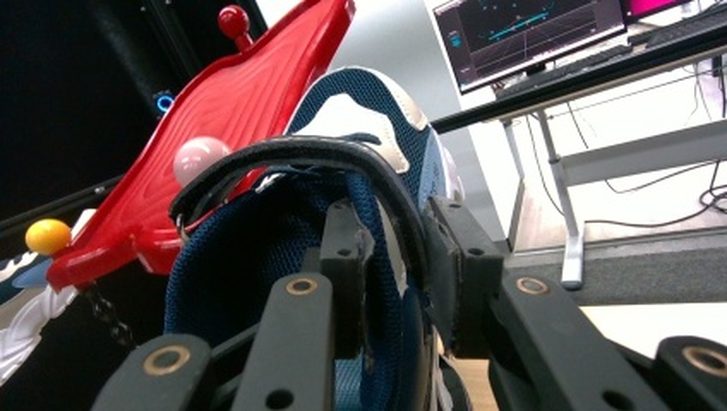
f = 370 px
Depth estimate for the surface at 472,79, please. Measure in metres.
1.54 m

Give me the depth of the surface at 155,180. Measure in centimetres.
35 cm

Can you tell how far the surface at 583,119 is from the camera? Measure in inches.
67 in

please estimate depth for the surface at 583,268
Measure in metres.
1.50 m

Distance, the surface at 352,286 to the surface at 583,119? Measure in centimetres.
195 cm

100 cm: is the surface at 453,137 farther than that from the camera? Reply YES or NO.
YES

